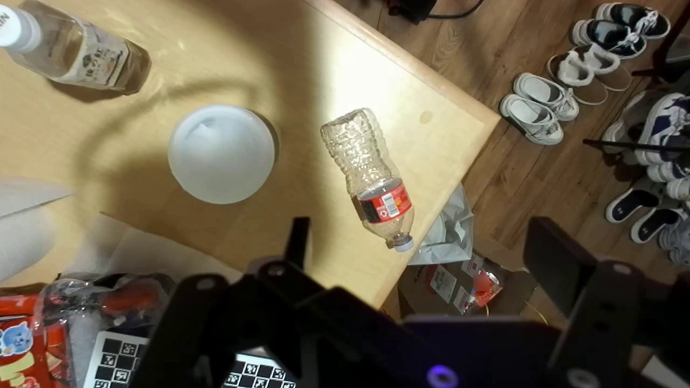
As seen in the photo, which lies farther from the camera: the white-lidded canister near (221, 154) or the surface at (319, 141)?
The surface at (319, 141), by depth.
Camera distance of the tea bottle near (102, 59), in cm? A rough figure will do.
I'd estimate 37 centimeters.
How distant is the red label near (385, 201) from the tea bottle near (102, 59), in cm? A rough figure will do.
They're about 35 centimeters apart.
